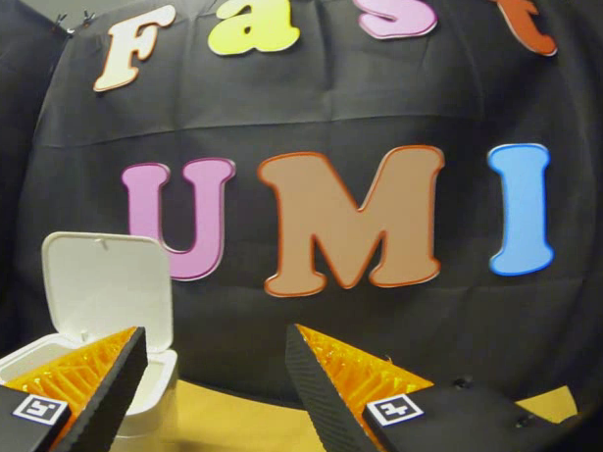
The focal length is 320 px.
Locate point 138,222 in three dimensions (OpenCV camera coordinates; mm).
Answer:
(-378, -10, 689)

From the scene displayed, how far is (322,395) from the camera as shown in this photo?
0.099 metres

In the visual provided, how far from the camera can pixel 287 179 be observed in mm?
629

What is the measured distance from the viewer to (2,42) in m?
0.565

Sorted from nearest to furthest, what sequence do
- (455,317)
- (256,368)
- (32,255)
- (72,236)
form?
(72,236) < (455,317) < (256,368) < (32,255)

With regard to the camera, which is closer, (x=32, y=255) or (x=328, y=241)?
(x=328, y=241)

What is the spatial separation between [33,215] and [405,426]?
1137mm

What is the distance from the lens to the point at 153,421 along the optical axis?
0.831ft

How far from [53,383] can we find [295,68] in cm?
75.3

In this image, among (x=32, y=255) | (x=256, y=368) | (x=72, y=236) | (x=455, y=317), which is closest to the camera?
(x=72, y=236)

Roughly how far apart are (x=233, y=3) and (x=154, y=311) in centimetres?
93.0

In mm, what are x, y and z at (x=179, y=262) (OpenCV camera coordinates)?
(-263, 92, 670)

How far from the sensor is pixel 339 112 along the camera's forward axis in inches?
24.53

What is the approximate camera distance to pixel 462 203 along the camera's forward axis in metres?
0.565

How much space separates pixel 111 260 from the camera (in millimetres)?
357

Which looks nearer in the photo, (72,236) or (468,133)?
(72,236)

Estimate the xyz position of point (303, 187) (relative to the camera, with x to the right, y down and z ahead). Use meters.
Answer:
(0.006, -0.084, 0.622)

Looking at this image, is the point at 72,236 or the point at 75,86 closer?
the point at 72,236

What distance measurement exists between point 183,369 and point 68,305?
433 mm

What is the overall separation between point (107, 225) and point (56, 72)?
34.17 inches

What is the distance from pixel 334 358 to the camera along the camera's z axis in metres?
0.118

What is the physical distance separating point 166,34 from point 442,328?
112.7 cm

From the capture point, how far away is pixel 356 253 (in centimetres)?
60.1
